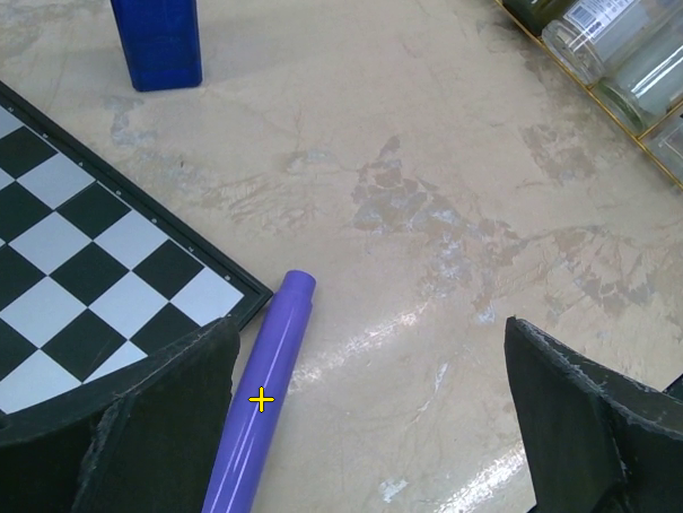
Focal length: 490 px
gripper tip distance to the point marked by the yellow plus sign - 19.9cm
